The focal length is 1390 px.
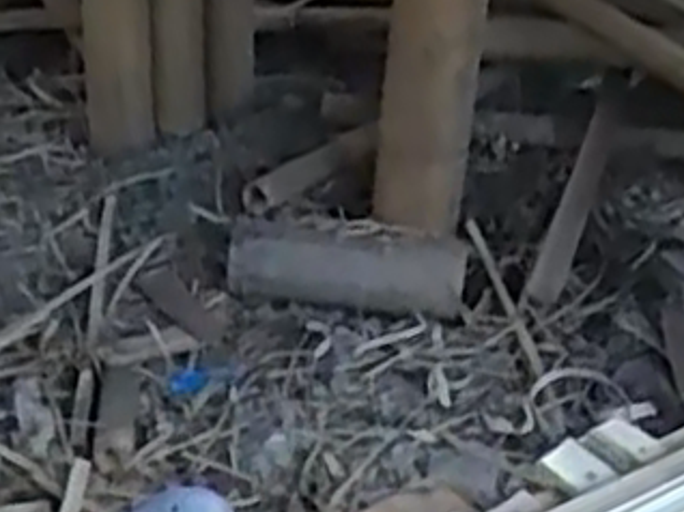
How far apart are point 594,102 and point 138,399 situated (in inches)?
33.85

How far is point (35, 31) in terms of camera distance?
76.07 inches

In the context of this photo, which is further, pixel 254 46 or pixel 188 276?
pixel 254 46

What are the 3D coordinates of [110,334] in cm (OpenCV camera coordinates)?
(-23.5, 8.0, 141.5)

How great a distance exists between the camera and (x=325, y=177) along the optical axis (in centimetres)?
161.6

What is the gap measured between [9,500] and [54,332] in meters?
0.24

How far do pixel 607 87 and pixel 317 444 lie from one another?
0.84 metres

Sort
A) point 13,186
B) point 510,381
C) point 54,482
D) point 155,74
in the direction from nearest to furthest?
point 54,482 → point 510,381 → point 13,186 → point 155,74

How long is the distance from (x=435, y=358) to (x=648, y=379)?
22.8 cm

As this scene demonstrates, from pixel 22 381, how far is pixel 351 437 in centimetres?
32.4

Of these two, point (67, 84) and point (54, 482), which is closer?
point (54, 482)

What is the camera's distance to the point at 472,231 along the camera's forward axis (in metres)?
1.56

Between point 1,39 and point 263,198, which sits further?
point 1,39

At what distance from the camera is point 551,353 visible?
1495 millimetres

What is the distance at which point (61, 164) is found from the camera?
1.72 metres

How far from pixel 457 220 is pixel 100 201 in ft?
1.42

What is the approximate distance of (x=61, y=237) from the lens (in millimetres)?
1610

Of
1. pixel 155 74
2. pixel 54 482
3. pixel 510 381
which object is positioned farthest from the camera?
pixel 155 74

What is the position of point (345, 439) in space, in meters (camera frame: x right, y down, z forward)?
(0.003, 0.177, 1.334)

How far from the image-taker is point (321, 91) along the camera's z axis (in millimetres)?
1911

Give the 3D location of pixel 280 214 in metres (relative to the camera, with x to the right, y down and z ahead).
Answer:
(-0.068, -0.047, 1.546)

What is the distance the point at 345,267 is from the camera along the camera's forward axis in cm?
150.1

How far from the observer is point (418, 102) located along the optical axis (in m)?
1.49
